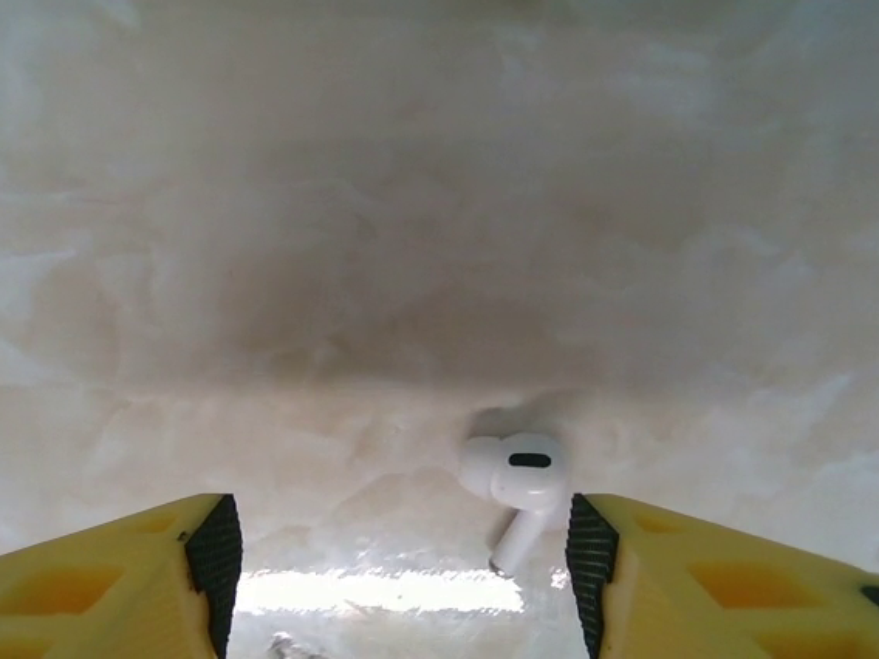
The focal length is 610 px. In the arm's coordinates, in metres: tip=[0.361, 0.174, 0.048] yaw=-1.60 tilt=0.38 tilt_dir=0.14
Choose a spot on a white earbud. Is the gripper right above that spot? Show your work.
White earbud: at (517, 472)
Where the gripper would land: (417, 443)
Error right in the picture ~ 0.020 m
Error up in the picture ~ -0.001 m
Picture right, in the arm's axes = (cos(yaw), sin(yaw)) = (cos(-1.60), sin(-1.60)) = (-0.029, -1.000)
Picture up, in the arm's axes = (-sin(yaw), cos(yaw)) = (1.000, -0.029)
Move = error right * picture right + error up * picture up = 0.020 * (-0.029, -1.000) + (-0.001) * (1.000, -0.029) = (-0.002, -0.020) m
New position = tip + move = (0.361, 0.174) + (-0.002, -0.020) = (0.359, 0.154) m
Length of the move = sqrt((-0.002)**2 + (-0.020)**2) = 0.02010 m
Lined up (within 0.02 m)? 0.02010 >= 0.02, so no
